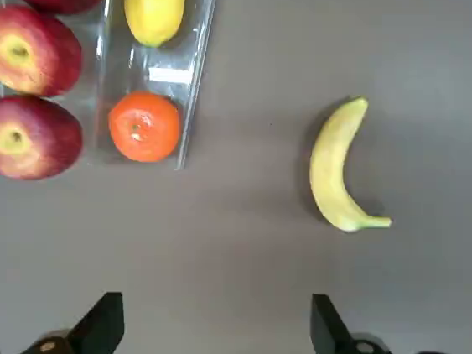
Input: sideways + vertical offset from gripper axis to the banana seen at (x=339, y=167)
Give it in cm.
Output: Move 13.1cm right and 5.1cm up.
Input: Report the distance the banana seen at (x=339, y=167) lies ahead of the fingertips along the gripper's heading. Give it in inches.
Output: 9.9in along the approach axis.
